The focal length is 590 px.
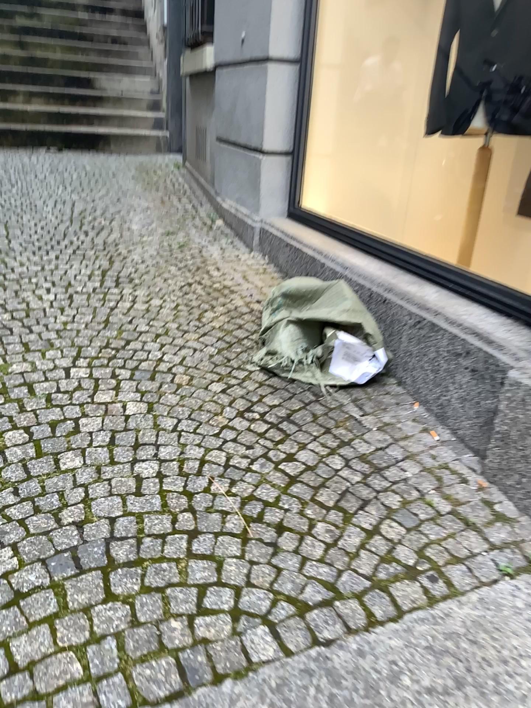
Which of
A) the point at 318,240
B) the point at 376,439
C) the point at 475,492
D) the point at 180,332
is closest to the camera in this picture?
the point at 475,492

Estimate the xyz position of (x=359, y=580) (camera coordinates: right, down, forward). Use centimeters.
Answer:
(19, 46, 117)

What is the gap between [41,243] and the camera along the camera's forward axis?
2834 millimetres

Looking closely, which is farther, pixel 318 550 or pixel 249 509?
pixel 249 509

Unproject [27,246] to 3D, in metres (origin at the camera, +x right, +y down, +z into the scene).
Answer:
(-1.12, -0.47, 2.79)

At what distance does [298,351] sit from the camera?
187cm

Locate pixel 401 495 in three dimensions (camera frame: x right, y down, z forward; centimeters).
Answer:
(32, 35, 140)

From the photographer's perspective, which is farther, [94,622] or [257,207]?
[257,207]

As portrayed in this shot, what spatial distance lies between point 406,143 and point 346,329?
162 centimetres

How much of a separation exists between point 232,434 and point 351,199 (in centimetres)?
192

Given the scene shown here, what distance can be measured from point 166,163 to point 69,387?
11.1ft

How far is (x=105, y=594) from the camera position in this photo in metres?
1.08

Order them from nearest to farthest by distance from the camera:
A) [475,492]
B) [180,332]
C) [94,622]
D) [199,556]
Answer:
1. [94,622]
2. [199,556]
3. [475,492]
4. [180,332]

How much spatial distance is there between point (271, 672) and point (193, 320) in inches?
55.0

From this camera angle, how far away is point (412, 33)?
9.53 ft

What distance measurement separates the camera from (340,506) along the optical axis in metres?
1.35

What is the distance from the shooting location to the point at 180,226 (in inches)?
126

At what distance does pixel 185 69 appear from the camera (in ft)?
13.5

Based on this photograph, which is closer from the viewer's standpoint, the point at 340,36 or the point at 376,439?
the point at 376,439

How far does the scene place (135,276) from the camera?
8.31ft

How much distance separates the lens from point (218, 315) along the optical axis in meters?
2.24

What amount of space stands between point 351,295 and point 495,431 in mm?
644

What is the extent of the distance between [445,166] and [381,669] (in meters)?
2.40
